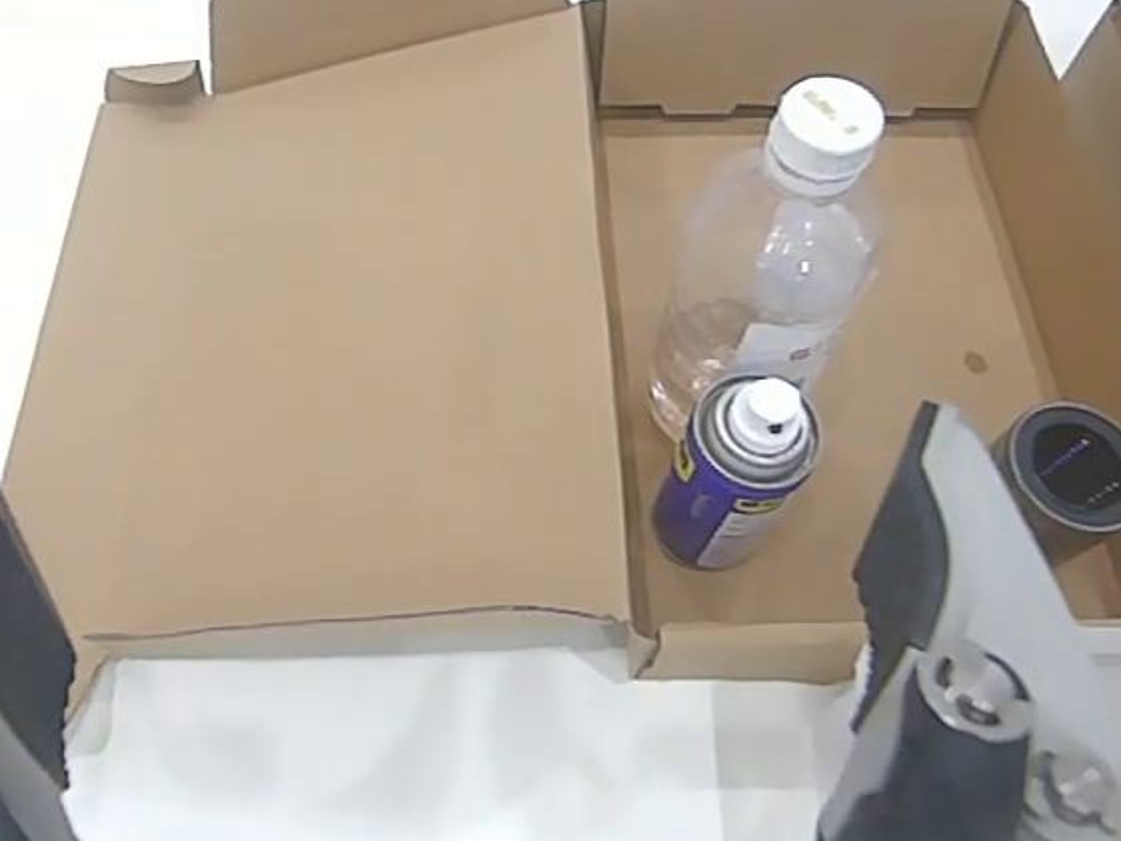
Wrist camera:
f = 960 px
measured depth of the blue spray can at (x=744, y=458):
0.314 metres
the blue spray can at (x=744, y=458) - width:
0.040 metres
